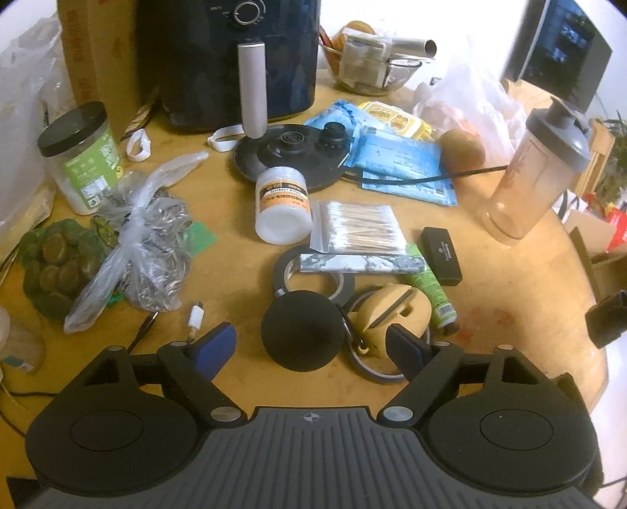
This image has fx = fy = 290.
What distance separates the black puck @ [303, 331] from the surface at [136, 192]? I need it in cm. 21.2
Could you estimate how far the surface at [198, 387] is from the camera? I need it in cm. 7.0
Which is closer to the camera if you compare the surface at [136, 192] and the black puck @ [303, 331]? black puck @ [303, 331]
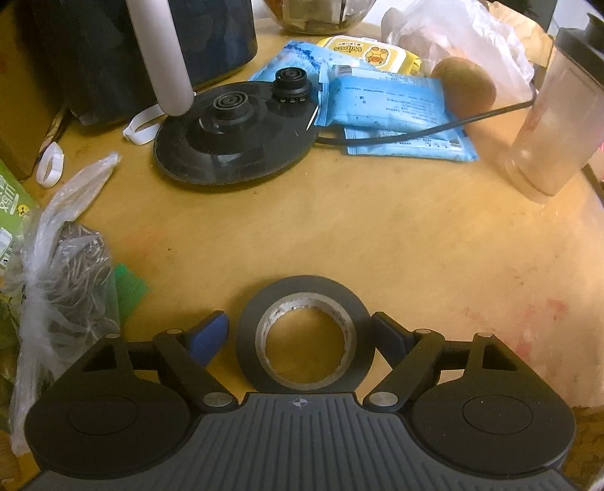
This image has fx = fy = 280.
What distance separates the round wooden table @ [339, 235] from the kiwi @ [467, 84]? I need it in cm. 21.0
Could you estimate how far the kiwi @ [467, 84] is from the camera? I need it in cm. 20.6
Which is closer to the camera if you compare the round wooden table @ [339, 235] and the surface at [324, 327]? surface at [324, 327]
